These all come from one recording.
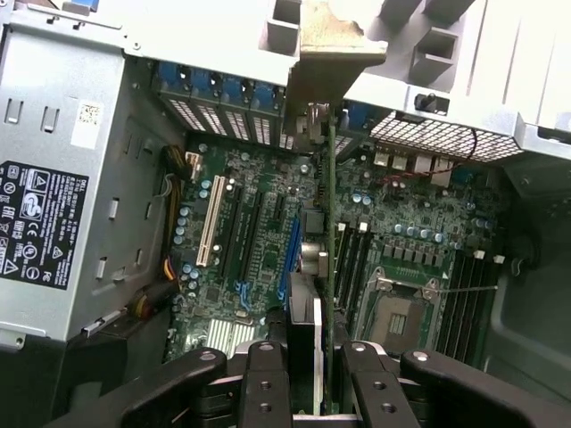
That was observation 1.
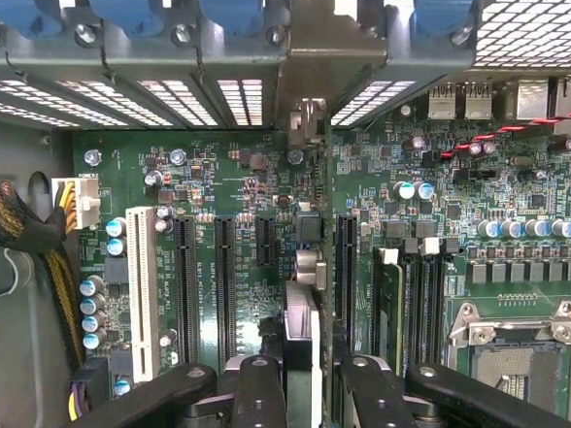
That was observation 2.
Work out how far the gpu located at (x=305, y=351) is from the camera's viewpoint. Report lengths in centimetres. 12.1
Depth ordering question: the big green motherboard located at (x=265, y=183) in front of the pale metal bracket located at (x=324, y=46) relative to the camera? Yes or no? no
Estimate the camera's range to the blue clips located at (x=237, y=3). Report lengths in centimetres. 7.2
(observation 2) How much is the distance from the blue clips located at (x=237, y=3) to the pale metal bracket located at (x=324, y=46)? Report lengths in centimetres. 2.1
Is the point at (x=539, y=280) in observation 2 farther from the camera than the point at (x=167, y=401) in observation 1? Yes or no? yes
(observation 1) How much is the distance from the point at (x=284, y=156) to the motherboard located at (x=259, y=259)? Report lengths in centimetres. 10.3
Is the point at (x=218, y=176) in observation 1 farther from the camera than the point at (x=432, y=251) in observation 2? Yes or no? yes
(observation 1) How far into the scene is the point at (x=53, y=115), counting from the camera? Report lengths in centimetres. 19.3
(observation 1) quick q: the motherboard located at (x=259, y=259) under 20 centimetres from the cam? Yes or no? no
